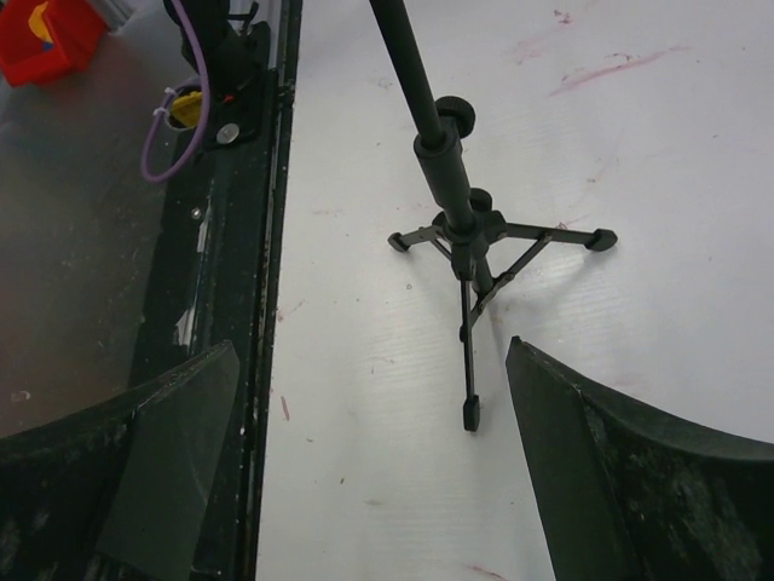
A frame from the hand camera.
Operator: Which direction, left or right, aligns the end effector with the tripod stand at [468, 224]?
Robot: The side of the gripper that the tripod stand at [468, 224] is on is the right.
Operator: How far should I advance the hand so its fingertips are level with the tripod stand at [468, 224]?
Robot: The approach-axis offset between the TCP and the tripod stand at [468, 224] is 106 millimetres.
